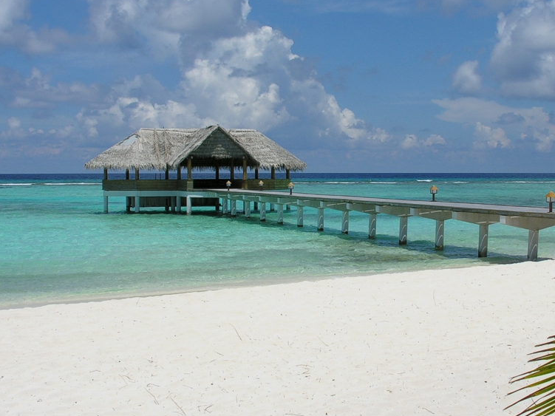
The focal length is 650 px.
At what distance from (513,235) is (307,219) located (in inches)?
412

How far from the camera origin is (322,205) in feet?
64.5

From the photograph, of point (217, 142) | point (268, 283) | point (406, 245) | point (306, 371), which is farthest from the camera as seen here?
point (217, 142)

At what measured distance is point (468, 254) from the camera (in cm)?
1445

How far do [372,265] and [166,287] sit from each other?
4407 mm

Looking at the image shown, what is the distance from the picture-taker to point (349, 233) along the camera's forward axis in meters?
20.1

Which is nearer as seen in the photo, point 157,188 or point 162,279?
point 162,279

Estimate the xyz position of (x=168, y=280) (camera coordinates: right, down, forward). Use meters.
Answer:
(-1.89, 1.27, 11.61)

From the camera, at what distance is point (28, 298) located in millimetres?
10125

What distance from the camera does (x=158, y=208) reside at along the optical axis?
106ft

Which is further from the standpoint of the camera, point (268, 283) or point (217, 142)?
point (217, 142)

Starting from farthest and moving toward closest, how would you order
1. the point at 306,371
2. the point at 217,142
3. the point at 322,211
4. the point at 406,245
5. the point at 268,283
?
the point at 217,142 > the point at 322,211 > the point at 406,245 > the point at 268,283 > the point at 306,371

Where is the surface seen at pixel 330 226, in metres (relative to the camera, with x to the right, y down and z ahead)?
(1.90, 0.66, 22.92)

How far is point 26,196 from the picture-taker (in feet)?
160

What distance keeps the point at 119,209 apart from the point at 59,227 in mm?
11288

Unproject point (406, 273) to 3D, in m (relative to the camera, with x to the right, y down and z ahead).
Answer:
(1.83, 0.94, 9.12)

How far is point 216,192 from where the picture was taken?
2660 cm

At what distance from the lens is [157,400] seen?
4.65 m

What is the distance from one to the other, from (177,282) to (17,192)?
48.2 m

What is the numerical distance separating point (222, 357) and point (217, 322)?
3.57 feet

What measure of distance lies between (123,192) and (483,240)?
1813 centimetres

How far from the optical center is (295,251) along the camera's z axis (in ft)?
51.2

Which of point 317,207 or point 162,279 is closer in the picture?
point 162,279
